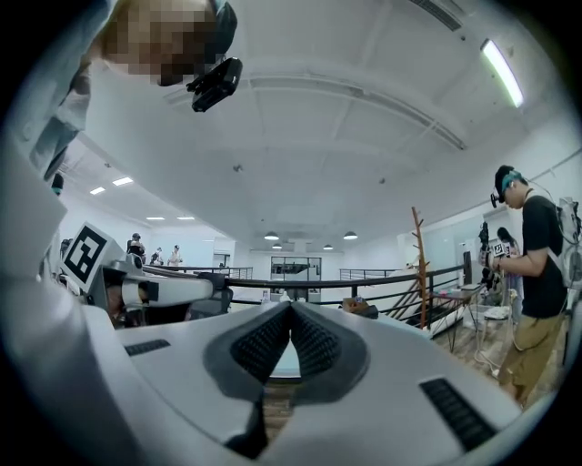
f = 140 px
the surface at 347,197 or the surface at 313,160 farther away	The surface at 347,197
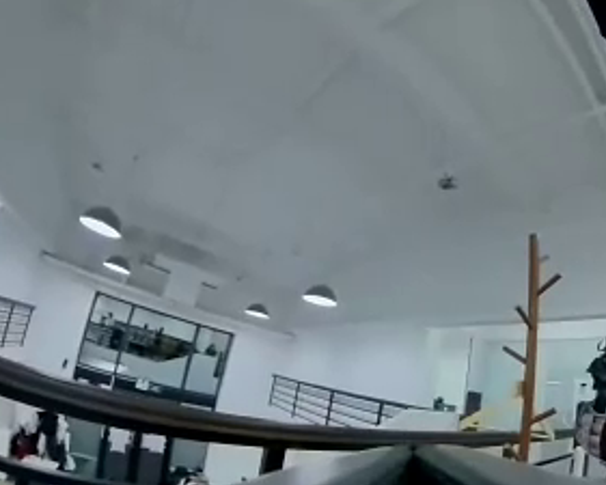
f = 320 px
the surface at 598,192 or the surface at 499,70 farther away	The surface at 598,192
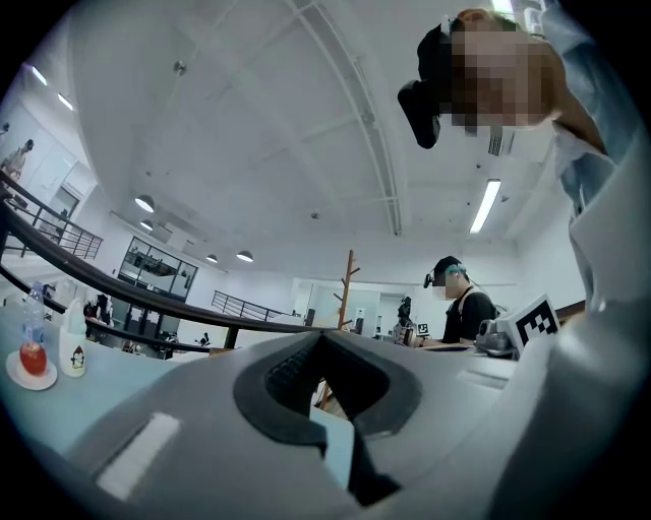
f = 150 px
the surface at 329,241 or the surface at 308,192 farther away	The surface at 329,241
